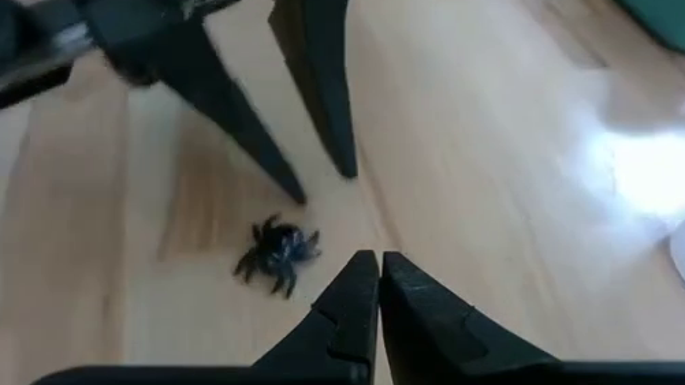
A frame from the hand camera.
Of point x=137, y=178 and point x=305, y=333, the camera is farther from point x=137, y=178.
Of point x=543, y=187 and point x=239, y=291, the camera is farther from point x=543, y=187.
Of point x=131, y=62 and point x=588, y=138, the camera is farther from point x=588, y=138.
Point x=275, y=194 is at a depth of 18 cm.
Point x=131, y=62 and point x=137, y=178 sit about 6 cm from each other.
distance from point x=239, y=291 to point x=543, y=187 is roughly 14 cm
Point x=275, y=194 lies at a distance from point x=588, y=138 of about 16 cm.
